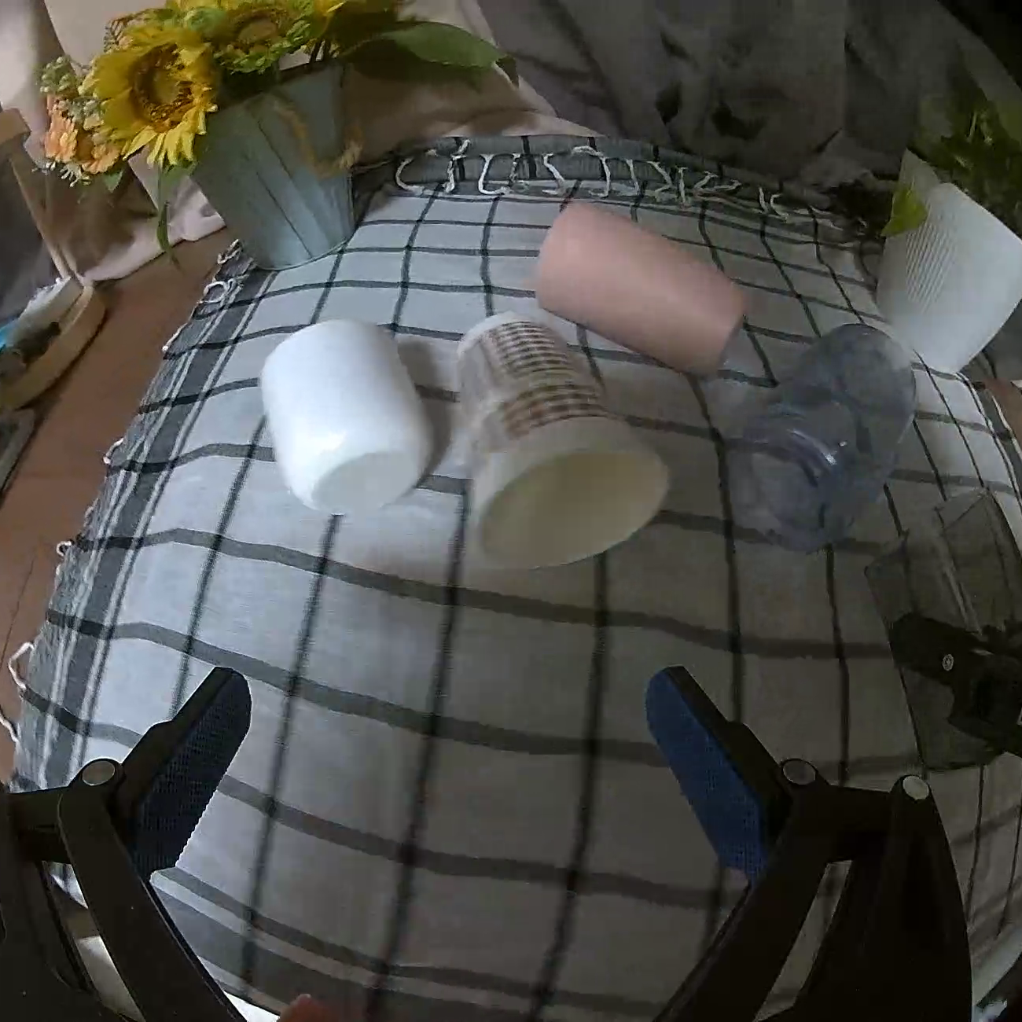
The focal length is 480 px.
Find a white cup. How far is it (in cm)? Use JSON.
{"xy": [344, 417], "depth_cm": 17.6}
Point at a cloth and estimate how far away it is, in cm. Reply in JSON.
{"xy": [415, 708], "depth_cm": 17.8}
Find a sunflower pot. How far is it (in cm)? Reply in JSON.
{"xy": [281, 181], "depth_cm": 27.0}
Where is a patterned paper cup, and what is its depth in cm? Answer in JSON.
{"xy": [549, 441], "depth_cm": 14.4}
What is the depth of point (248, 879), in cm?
14.9
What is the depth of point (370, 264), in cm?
32.9
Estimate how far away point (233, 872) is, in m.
0.151
